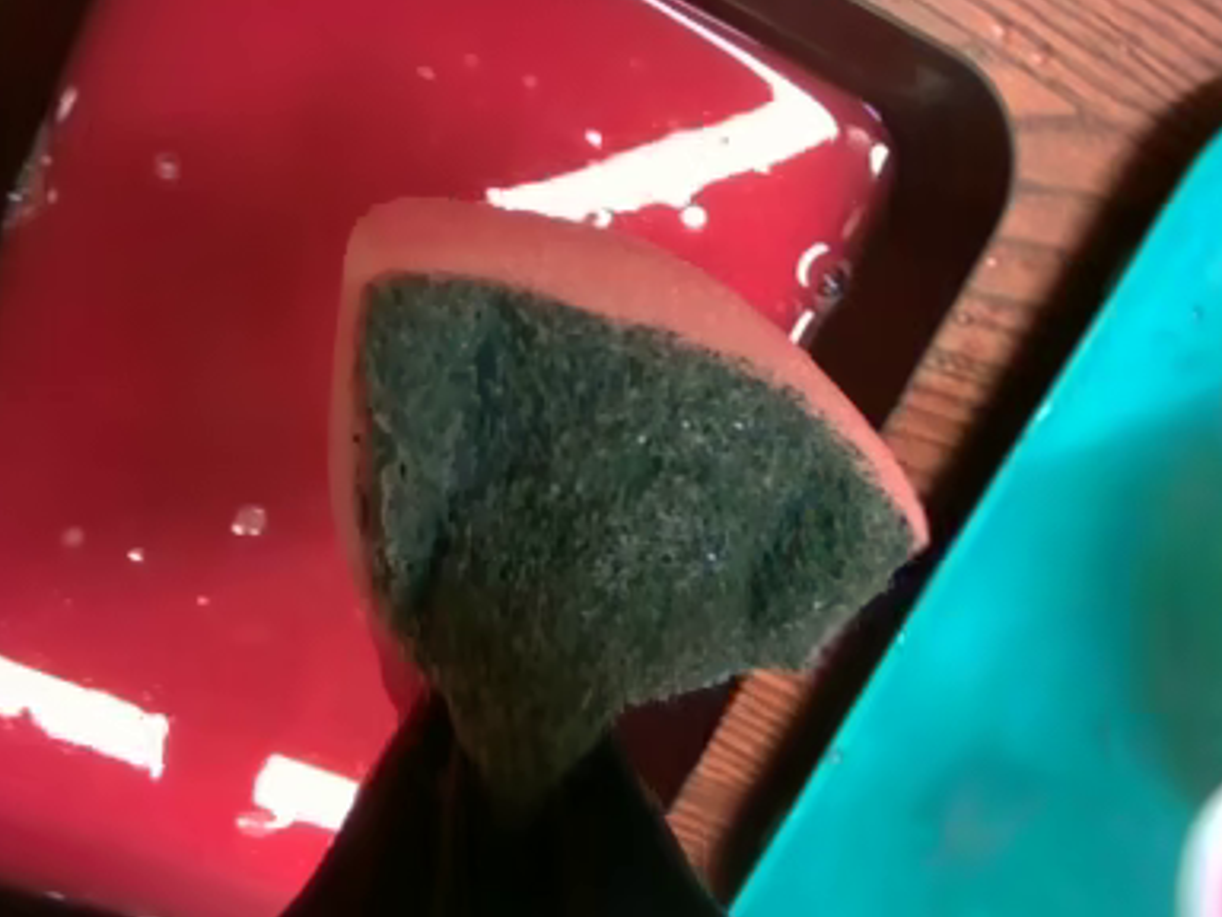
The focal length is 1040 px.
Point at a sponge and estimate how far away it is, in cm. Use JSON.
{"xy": [631, 514], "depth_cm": 8.0}
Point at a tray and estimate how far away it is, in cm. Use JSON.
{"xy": [1182, 603], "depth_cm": 27.5}
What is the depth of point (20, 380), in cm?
22.1
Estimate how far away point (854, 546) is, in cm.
8.7
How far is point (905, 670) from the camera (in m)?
0.269
